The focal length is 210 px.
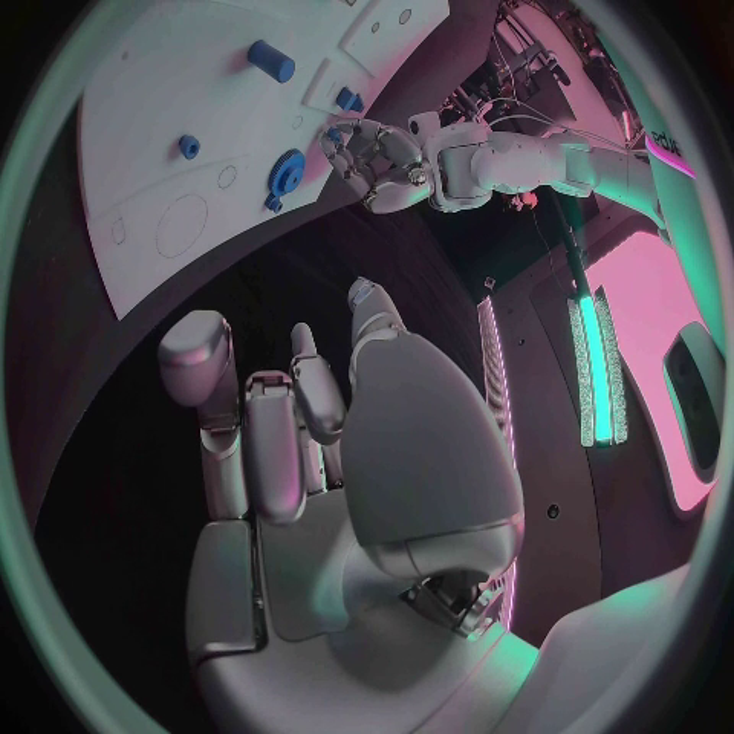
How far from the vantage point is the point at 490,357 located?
8.002 ft

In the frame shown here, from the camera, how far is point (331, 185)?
42.7 cm

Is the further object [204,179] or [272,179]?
[272,179]

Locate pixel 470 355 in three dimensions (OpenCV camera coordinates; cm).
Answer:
(125.0, -9.6, 217.3)

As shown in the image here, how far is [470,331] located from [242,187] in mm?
2688

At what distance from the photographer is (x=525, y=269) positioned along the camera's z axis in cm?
245.0

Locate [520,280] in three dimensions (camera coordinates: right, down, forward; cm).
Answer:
(240.1, -103.2, 245.7)

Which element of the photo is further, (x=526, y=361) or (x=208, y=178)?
(x=526, y=361)

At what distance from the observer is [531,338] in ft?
6.517

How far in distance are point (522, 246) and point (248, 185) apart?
11.259 feet

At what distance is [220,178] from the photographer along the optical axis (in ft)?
0.497

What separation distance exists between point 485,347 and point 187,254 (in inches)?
121.04

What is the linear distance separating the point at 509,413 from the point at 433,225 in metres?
2.135

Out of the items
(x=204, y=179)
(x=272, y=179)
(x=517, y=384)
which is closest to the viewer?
(x=204, y=179)

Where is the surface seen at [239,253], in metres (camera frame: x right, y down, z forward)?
(-0.216, -0.160, 0.306)

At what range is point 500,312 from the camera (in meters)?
2.572

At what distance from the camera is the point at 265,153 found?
0.178 m

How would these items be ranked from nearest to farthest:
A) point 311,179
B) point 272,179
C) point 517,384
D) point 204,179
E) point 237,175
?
point 204,179, point 237,175, point 272,179, point 311,179, point 517,384

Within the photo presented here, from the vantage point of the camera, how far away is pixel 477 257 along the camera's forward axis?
259.2 cm

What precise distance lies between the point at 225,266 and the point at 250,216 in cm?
9.6

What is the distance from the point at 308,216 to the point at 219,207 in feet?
1.025

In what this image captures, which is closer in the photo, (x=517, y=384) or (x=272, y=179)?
(x=272, y=179)

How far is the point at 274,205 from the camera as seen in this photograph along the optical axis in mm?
259
